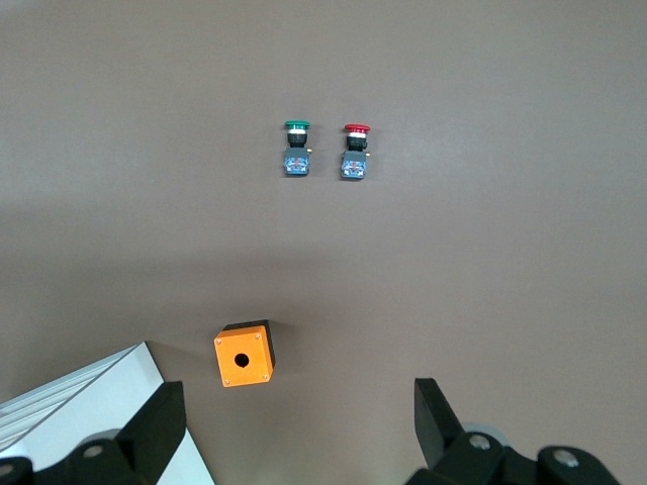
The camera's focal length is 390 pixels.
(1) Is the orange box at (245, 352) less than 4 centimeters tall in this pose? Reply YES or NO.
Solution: NO.
